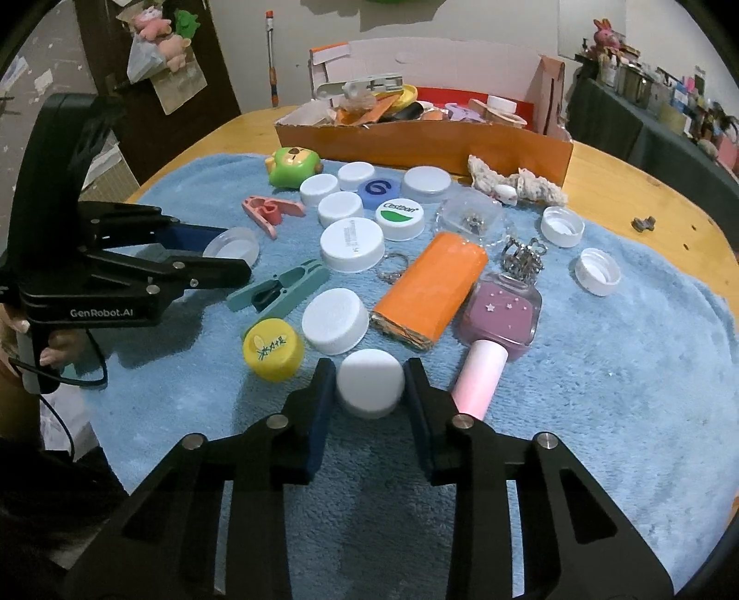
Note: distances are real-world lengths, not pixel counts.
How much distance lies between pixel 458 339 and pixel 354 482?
8.1cm

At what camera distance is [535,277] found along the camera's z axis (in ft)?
0.460

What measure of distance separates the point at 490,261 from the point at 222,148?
1.400 ft

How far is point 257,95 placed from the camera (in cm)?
129.9

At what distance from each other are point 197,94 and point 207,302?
5.573ft

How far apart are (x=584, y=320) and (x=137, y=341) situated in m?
0.290

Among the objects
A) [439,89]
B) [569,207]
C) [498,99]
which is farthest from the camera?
[439,89]

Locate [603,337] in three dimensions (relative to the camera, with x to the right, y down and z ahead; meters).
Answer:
(0.132, 0.024, 0.117)

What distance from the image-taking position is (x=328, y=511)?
9.1 centimetres

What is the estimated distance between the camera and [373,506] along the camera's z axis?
0.298 ft

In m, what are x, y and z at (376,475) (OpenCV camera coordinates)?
(0.004, 0.074, 0.099)

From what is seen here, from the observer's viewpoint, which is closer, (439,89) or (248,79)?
(439,89)

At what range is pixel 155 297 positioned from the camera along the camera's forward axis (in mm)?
102

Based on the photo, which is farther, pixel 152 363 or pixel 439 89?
pixel 439 89

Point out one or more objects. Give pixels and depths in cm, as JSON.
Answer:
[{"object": "white-and-green cap", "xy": [400, 218], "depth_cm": 17.1}, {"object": "small white round cap", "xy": [370, 389], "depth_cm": 11.1}, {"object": "yellow cap", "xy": [273, 350], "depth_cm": 12.7}]

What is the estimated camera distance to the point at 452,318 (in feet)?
0.453

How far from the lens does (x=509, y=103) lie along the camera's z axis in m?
0.218

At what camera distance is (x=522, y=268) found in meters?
0.144
